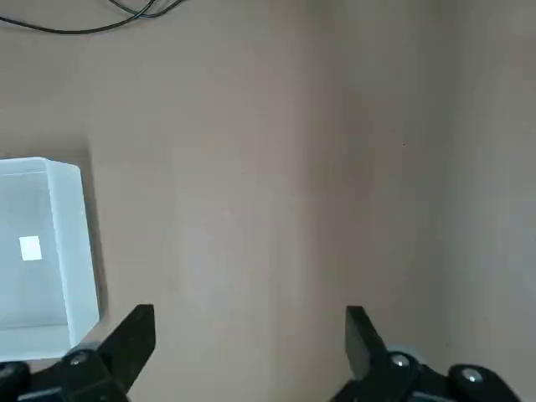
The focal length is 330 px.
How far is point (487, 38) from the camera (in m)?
0.580
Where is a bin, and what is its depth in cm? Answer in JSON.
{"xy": [37, 242], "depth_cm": 61.1}
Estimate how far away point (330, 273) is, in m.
0.613
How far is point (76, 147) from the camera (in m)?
0.598
